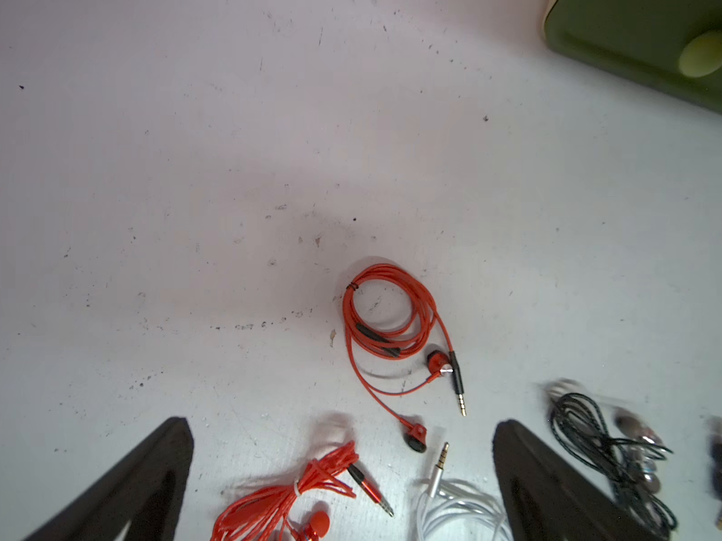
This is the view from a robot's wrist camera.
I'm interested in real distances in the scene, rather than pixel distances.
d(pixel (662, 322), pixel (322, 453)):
25.1cm
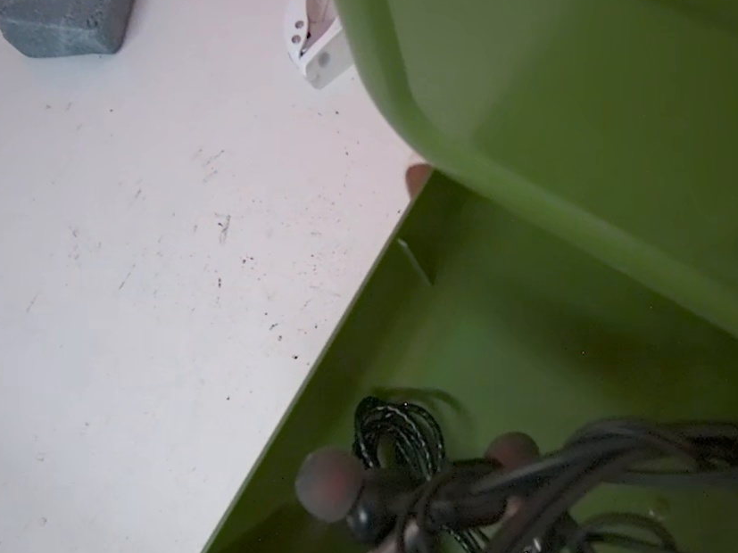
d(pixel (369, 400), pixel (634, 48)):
13.5cm
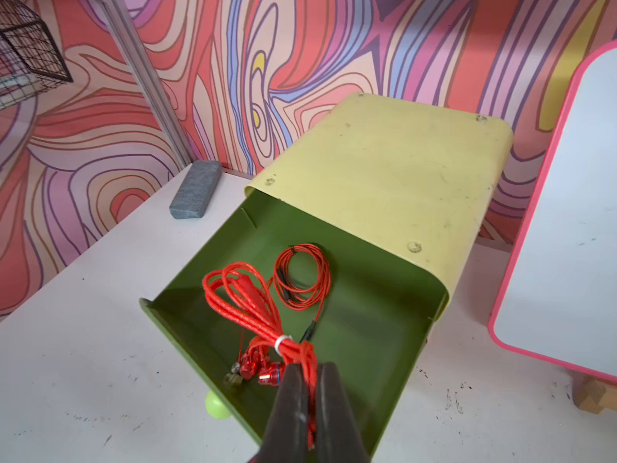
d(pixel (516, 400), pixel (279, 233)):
33.1cm
